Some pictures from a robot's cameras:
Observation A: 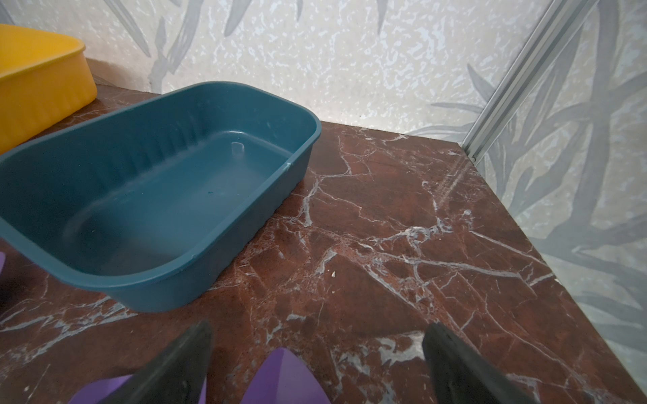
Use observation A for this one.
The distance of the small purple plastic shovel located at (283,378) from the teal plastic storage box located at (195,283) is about 8.1 centimetres.
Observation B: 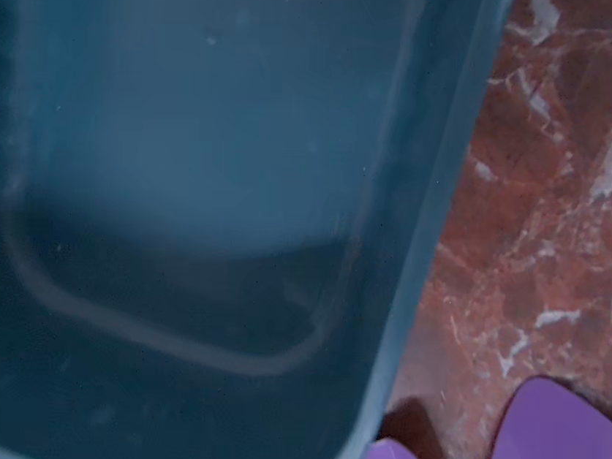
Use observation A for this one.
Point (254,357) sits 15.6 centimetres from the camera.
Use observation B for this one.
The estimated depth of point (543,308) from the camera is 17.1 centimetres.
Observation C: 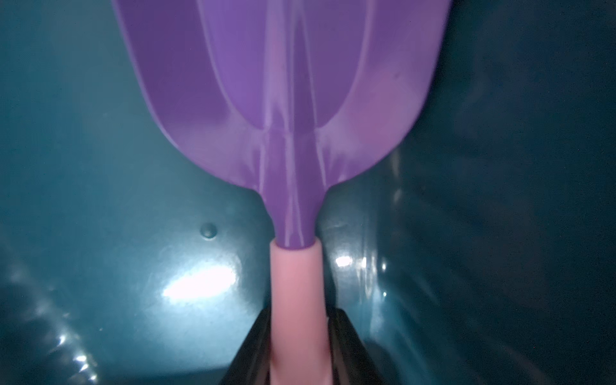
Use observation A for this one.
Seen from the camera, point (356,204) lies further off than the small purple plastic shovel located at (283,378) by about 12.9 centimetres.
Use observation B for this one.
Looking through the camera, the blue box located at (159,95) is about 17.7 centimetres away.
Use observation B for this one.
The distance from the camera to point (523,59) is 15.8 centimetres.
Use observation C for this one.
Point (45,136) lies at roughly 6.1 centimetres from the camera.
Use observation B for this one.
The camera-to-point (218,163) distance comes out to 17.8 centimetres.
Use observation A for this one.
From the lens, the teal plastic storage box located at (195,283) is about 15.2 centimetres away.
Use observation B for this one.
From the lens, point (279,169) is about 17.4 centimetres away.
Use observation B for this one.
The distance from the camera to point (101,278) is 19.5 centimetres.
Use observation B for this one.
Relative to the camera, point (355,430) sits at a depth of 11.9 centimetres.
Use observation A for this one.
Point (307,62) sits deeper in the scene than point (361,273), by 17.1 centimetres.
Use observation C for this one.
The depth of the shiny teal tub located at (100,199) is 6.9 centimetres.
